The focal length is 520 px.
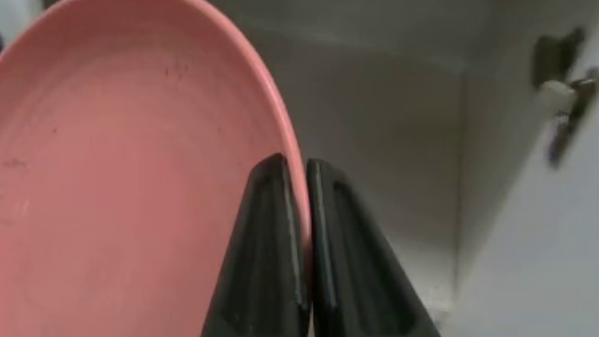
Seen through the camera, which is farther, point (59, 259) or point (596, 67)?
point (596, 67)

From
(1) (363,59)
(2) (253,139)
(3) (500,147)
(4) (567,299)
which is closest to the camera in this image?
(2) (253,139)

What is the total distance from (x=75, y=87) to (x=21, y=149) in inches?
1.28

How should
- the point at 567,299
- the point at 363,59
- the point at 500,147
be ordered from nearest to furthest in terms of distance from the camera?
the point at 567,299 → the point at 500,147 → the point at 363,59

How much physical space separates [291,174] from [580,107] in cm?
24.1

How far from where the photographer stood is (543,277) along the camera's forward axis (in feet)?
0.98

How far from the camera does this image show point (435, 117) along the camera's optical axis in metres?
0.73

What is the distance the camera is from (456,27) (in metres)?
0.78

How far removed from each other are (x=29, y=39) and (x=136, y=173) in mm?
55

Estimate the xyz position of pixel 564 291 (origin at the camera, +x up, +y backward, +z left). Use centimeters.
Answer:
(-6.2, -27.0, -13.3)

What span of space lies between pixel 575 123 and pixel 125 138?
0.784 feet

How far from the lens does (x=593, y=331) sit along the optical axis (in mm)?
238

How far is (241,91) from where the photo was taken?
130 millimetres

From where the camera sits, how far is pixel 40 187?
17.2cm

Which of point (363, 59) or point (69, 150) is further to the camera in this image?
point (363, 59)

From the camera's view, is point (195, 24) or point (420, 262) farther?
point (420, 262)

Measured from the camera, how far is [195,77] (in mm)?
141

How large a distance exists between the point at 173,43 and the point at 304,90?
59.7 cm

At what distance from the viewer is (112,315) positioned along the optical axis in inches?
5.95

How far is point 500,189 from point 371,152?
262 mm

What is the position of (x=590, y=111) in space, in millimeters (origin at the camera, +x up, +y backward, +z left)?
(29, -278, -147)

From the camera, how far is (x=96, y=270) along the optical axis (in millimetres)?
157

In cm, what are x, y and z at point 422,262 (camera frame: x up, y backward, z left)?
(-9.3, -52.1, -12.0)
